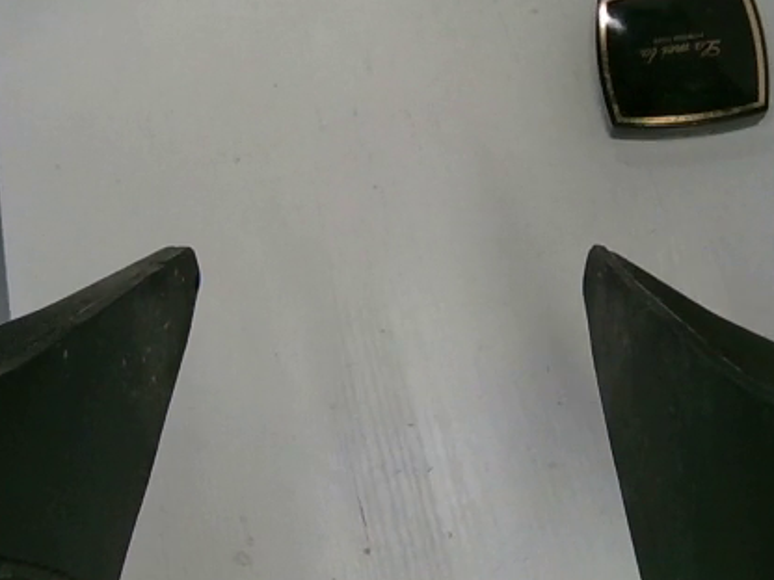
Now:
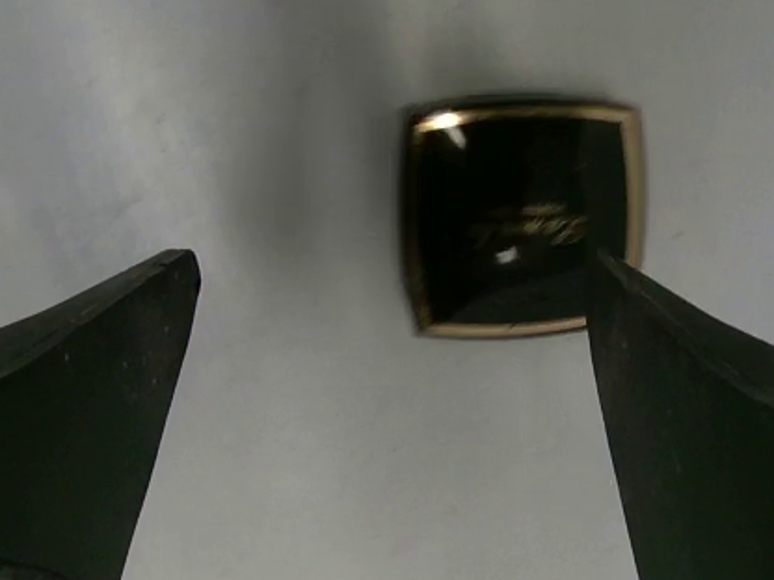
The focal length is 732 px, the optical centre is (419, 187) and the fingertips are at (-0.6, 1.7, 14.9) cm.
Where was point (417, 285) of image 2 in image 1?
[610, 92]
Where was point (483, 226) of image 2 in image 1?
[650, 49]
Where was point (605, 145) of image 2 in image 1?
out of view
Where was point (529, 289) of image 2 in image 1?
[687, 89]
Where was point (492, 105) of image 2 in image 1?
out of view
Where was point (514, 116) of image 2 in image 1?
out of view
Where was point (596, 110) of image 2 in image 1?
out of view
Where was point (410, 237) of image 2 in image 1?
[603, 63]
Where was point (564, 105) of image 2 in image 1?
out of view
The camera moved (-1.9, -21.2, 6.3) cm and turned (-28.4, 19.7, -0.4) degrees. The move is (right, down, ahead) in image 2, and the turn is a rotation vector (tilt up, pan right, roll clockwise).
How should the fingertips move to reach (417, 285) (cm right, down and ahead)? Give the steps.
In image 1: (610, 92)
Lens distortion: small
With the camera's turn undone = (610, 92) rotated by (28.4, -19.7, 0.4) degrees = (364, -332)
Shift in y = -332 - 285 = -617 px
Pixels from centre = -332 - 187 = -519 px
Depth = (focal length × move down - pixels from centre × move ahead) / shift = (732 × (-21.2) - (-519) × 6.3) / (-617) = (-15518.4 - (-3269.7)) / (-617) = -12248.7 / (-617) = 19.9 cm
Right of the camera = (x - centre x) × depth / focal length = (417 - 419) × 19.9 / 732 = -0.1 cm
Down from the camera = (y - centre y) × depth / focal length = (285 - 187) × 19.9 / 732 = 2.7 cm
Offset = (right, down, depth) - fingertips = (-0.1, 2.7, 19.9) - (-0.6, 1.7, 14.9) = (0.5, 1.0, 5.0) cm
Between the fingers? no
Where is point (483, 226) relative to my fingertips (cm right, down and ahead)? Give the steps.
In image 1: (650, 49)
Lens distortion: small
With the camera's turn undone = (650, 49) rotated by (28.4, -19.7, 0.4) degrees = (413, -387)
Shift in y = -387 - 226 = -613 px
Pixels from centre = -387 - 187 = -574 px
Depth = (focal length × move down - pixels from centre × move ahead) / shift = (732 × (-21.2) - (-574) × 6.3) / (-613) = (-15518.4 - (-3616.2)) / (-613) = -11902.2 / (-613) = 19.4 cm
Right of the camera = (x - centre x) × depth / focal length = (483 - 419) × 19.4 / 732 = 1.7 cm
Down from the camera = (y - centre y) × depth / focal length = (226 - 187) × 19.4 / 732 = 1.0 cm
Offset = (right, down, depth) - fingertips = (1.7, 1.0, 19.4) - (-0.6, 1.7, 14.9) = (2.3, -0.7, 4.5) cm
Between the fingers? no
